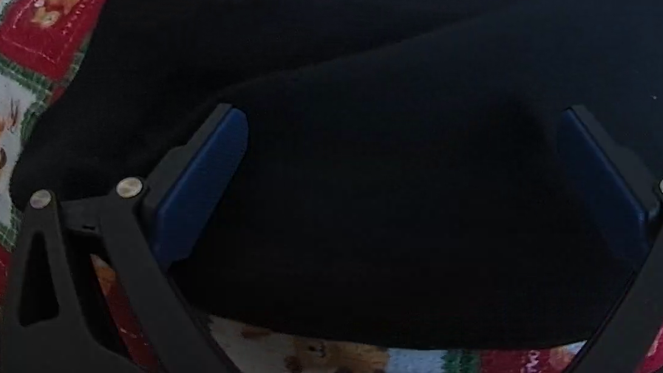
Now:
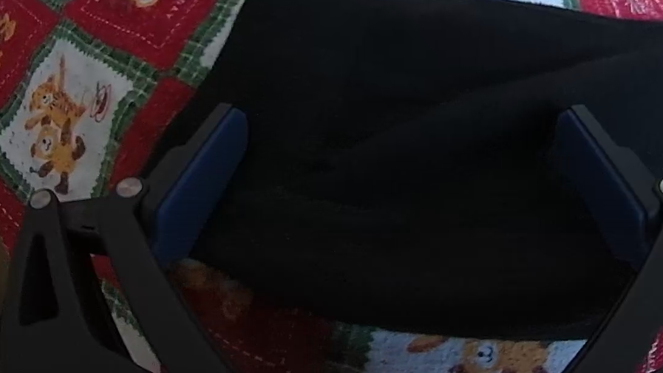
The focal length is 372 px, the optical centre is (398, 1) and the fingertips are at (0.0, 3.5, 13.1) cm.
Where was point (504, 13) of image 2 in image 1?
out of view
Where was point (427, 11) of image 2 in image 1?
out of view
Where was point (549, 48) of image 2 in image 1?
[376, 23]
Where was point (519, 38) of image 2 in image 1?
[338, 16]
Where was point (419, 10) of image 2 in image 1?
out of view
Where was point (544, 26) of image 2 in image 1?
out of view
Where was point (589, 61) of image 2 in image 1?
[427, 33]
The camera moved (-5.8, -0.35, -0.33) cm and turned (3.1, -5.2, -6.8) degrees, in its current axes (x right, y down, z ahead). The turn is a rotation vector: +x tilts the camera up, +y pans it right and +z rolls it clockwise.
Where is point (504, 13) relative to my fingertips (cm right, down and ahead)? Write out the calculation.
Same point in image 1: out of view, so can't triangulate
Depth ≈ 14.9 cm
Right of the camera = (x - centre x) * depth / focal length = (504 - 398) * 14.9 / 372 = 4.2 cm
Down from the camera = (y - centre y) * depth / focal length = (13 - 1) * 14.9 / 372 = 0.5 cm
Offset = (right, down, depth) - fingertips = (4.2, 0.5, 14.9) - (0.0, 3.5, 13.1) = (4.2, -3.0, 1.8) cm
Between the fingers? no
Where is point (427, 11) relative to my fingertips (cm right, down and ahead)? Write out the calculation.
Same point in image 1: out of view, so can't triangulate
Depth ≈ 14.4 cm
Right of the camera = (x - centre x) * depth / focal length = (427 - 398) * 14.4 / 372 = 1.1 cm
Down from the camera = (y - centre y) * depth / focal length = (11 - 1) * 14.4 / 372 = 0.4 cm
Offset = (right, down, depth) - fingertips = (1.1, 0.4, 14.4) - (0.0, 3.5, 13.1) = (1.1, -3.1, 1.3) cm
Between the fingers? no
